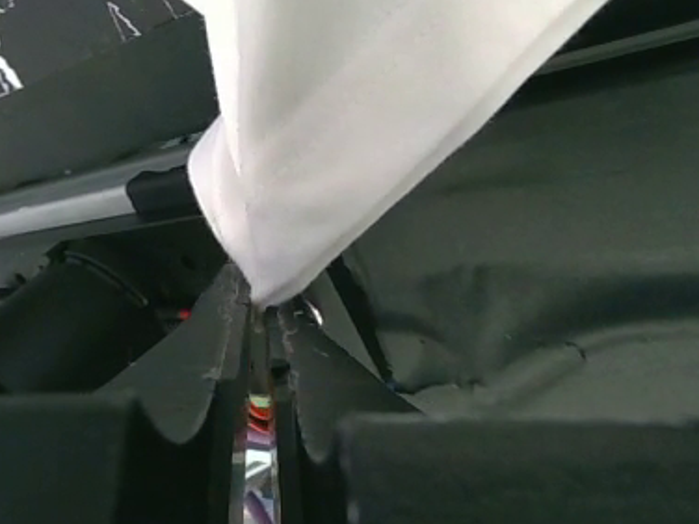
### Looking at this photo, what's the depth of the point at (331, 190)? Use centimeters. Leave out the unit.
13.6

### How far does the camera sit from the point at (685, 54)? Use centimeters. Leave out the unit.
13.4

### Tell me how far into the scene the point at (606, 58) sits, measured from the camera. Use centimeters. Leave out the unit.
14.1

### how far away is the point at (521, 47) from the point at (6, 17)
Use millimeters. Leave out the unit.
160

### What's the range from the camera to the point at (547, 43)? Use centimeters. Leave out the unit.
13.2

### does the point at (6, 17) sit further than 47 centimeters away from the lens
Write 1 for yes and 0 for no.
0

